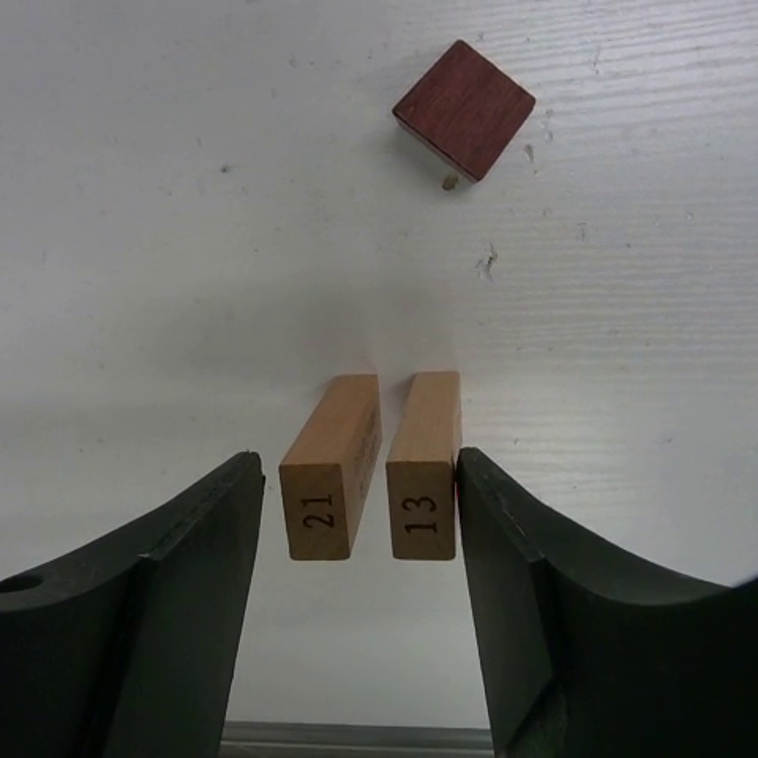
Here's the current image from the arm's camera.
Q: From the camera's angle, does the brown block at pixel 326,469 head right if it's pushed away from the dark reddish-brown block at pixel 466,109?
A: no
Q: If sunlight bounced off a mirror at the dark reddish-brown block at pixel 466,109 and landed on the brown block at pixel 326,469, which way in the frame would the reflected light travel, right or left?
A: left
